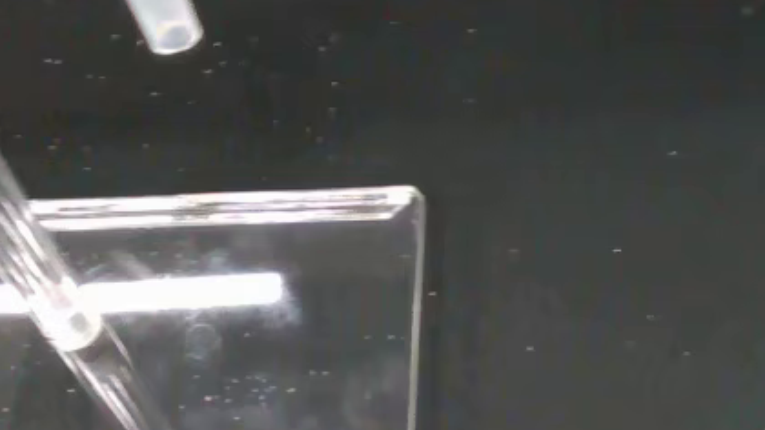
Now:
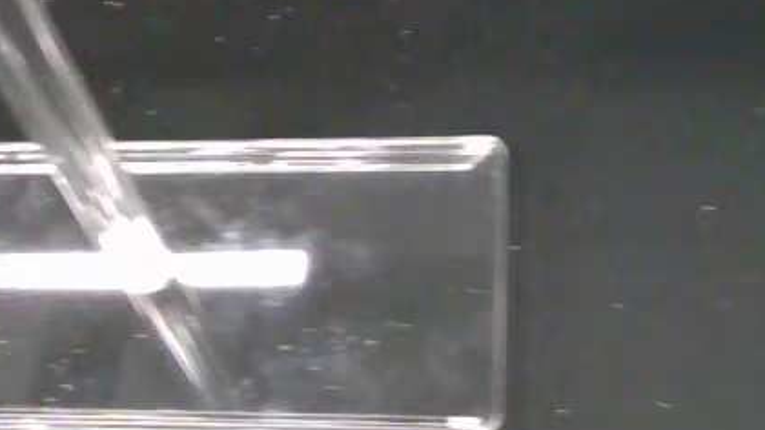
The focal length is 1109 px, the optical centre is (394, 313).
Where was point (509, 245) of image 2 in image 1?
[426, 291]
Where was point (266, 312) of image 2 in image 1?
[192, 365]
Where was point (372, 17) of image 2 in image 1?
[298, 71]
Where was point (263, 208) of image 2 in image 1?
[190, 262]
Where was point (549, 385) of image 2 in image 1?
[463, 428]
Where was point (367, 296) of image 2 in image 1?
[288, 345]
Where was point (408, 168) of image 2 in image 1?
[332, 218]
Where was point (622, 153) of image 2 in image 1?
[535, 199]
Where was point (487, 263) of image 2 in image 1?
[404, 309]
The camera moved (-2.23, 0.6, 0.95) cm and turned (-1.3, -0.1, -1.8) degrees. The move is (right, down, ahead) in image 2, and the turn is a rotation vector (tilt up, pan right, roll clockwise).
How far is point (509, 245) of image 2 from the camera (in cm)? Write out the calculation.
In image 1: (426, 291)
Lens distortion: small
With the camera's turn undone = (426, 291) rotated by (1.3, 0.1, 1.8) degrees = (429, 267)
Disparity in x = 429 - 509 = -80 px
Pixels from centre = 429 - 394 = 35 px
Depth = (focal length × move right - pixels from centre × move ahead) / disparity = (1109 × (-2.23) - 35 × 0.95) / (-80) = (-2473.07 - 33.25) / (-80) = -2506.32 / (-80) = 31.3 cm
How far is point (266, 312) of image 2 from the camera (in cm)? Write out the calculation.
In image 1: (192, 365)
Lens distortion: small
With the camera's turn undone = (192, 365) rotated by (1.3, 0.1, 1.8) degrees = (193, 333)
Disparity in x = 193 - 266 = -73 px
Pixels from centre = 193 - 394 = -201 px
Depth = (focal length × move right - pixels from centre × move ahead) / disparity = (1109 × (-2.23) - (-201) × 0.95) / (-73) = (-2473.07 - (-190.95)) / (-73) = -2282.12 / (-73) = 31.3 cm
